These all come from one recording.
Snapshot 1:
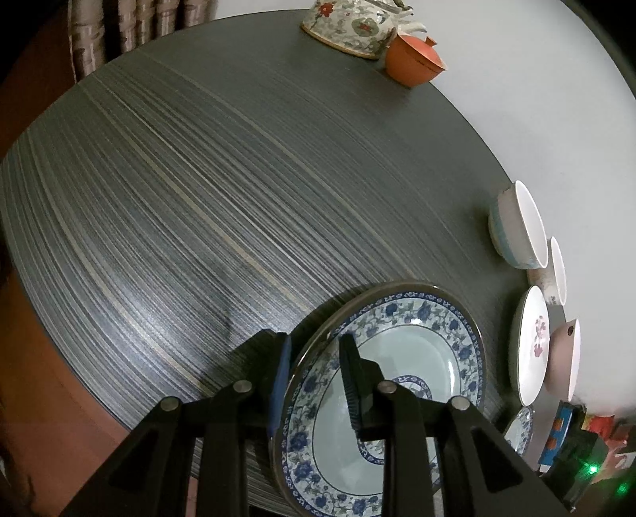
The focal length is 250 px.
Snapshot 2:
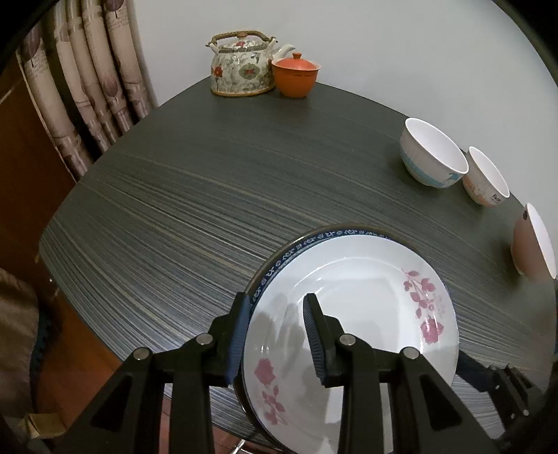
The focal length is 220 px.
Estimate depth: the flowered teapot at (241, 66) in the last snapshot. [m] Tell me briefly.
0.249 metres.
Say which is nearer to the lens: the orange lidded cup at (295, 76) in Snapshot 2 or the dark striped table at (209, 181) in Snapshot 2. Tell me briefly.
The dark striped table is nearer the lens.
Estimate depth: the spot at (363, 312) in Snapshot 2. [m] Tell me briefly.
0.153 metres from the camera.
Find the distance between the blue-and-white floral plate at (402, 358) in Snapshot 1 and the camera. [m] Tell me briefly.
Roughly 0.152 metres.
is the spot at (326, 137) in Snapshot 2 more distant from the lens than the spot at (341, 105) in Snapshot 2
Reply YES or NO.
NO
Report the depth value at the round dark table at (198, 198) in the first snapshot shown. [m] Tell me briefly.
Maybe 0.128 metres.
